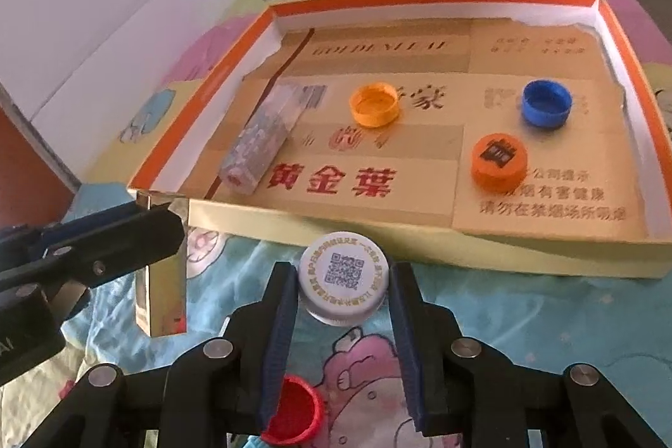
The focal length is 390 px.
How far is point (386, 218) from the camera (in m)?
0.194
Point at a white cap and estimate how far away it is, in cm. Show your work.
Location: (344, 271)
Endpoints: (341, 231), (346, 324)
Size in the image = √((346 - 341)² + (324 - 231)²) = 93 px
Actual size ≈ 3.0 cm
Depth = focal length × actual size / size in the image = 390 × 3.0 / 93 = 12.6 cm
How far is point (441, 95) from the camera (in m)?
0.239
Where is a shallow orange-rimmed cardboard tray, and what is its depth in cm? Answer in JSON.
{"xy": [600, 203], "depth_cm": 16.5}
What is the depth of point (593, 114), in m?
0.200
